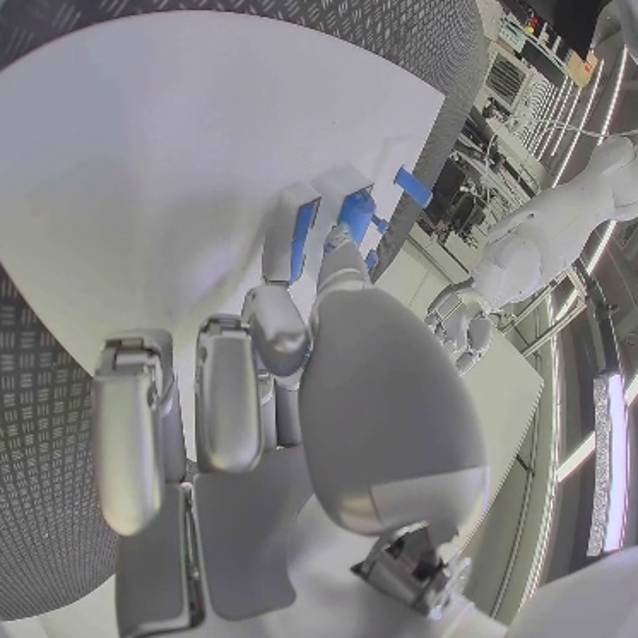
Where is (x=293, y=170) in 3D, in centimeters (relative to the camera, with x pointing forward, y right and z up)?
(11.0, -1.3, 6.2)

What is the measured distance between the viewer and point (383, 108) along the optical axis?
139mm

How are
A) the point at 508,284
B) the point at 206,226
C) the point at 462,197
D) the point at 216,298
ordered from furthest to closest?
the point at 462,197 > the point at 508,284 > the point at 216,298 > the point at 206,226

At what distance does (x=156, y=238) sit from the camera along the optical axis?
70mm

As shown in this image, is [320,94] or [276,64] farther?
[320,94]

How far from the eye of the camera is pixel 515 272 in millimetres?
265

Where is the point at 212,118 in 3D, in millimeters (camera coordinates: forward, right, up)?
(62, -36, 54)

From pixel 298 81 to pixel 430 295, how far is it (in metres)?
1.288

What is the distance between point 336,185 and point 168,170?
97 millimetres

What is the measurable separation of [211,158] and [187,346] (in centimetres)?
8.8

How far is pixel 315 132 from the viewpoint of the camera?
4.12 inches

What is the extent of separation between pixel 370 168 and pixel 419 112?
0.097 m

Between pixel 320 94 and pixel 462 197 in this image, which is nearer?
pixel 320 94

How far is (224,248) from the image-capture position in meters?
0.105

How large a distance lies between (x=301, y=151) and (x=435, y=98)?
0.230m

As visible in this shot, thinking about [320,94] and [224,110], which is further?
[320,94]

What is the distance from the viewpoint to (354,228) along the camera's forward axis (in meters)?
0.144

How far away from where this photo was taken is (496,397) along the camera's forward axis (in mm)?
961

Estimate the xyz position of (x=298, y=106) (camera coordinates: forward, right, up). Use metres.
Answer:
(0.086, -0.009, 0.076)

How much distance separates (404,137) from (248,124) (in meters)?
0.191

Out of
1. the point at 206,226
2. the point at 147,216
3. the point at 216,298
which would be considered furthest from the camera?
the point at 216,298

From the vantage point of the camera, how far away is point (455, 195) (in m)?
1.391

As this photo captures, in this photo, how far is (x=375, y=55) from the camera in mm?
98
